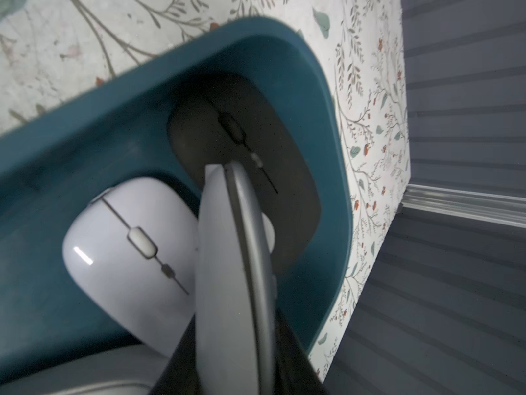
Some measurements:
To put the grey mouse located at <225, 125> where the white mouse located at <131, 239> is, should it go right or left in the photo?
left
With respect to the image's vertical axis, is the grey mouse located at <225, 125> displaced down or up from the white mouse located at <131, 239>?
up
